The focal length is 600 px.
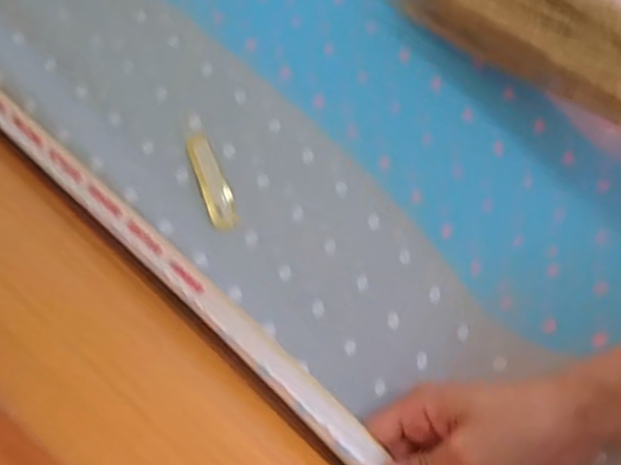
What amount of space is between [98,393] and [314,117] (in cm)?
23.8

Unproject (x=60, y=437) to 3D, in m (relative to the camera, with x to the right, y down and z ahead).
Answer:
(-0.073, 0.059, 0.175)

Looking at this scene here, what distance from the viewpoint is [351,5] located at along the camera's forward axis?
1.352ft

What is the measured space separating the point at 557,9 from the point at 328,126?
15.2cm

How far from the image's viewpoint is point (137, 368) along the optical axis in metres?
0.255

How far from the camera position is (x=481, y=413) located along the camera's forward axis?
12.15 inches

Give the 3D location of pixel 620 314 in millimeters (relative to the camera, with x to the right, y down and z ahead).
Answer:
(191, 50, 371)

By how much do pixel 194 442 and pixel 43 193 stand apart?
0.636 feet

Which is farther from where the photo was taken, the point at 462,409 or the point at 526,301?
the point at 526,301

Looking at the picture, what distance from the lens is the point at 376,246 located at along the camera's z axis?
381 millimetres

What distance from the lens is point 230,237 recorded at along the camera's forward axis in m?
0.376

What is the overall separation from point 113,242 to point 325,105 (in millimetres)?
160

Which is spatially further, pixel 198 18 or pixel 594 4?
pixel 198 18

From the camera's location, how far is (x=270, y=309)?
0.367 m

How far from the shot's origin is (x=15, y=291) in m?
0.231

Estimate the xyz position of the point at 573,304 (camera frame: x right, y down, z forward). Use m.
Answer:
(0.165, 0.045, 0.378)

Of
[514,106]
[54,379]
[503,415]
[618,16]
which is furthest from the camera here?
[514,106]

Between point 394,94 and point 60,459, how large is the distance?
30.7 cm

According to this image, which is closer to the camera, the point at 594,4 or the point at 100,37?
the point at 594,4

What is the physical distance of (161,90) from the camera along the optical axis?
1.302 ft

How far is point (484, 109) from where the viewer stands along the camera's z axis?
404 mm

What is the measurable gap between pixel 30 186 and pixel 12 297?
0.146 meters

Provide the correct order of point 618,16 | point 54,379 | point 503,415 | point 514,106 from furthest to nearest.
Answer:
point 514,106, point 618,16, point 503,415, point 54,379
